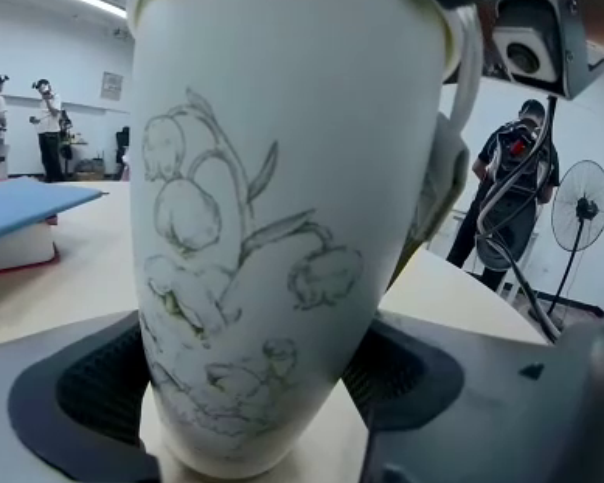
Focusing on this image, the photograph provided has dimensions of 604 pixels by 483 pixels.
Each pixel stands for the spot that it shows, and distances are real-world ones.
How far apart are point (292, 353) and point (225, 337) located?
0.023 m

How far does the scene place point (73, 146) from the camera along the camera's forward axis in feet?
9.333

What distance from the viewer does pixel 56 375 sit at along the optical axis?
47 millimetres

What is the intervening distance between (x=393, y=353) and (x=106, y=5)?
14.689 feet

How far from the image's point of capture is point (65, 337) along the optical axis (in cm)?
6.6

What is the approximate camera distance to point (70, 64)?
2.103m

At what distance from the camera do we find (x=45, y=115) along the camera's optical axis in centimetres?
213.2

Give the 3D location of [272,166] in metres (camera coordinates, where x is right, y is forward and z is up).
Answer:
(-0.007, 0.054, 0.018)

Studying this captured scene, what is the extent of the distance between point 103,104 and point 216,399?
5.587m

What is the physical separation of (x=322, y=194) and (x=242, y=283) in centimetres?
3.2

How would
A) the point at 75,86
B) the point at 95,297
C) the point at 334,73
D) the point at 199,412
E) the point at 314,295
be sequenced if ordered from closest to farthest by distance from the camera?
1. the point at 334,73
2. the point at 314,295
3. the point at 199,412
4. the point at 95,297
5. the point at 75,86

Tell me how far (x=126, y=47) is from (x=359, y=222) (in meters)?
6.042

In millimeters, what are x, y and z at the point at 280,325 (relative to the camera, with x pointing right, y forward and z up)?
(-6, 71, -26)

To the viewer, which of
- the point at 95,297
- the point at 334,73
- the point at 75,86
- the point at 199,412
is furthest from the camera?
the point at 75,86

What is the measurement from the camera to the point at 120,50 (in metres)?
2.830

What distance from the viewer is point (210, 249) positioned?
0.060 meters

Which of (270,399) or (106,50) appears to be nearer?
(270,399)

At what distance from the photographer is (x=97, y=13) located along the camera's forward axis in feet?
6.110

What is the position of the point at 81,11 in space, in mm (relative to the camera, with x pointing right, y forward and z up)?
(-3630, 1647, 3950)

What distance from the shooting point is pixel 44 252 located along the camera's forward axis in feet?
0.500

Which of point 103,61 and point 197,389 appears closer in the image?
point 197,389

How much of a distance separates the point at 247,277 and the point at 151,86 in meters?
0.062

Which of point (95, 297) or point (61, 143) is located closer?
point (95, 297)
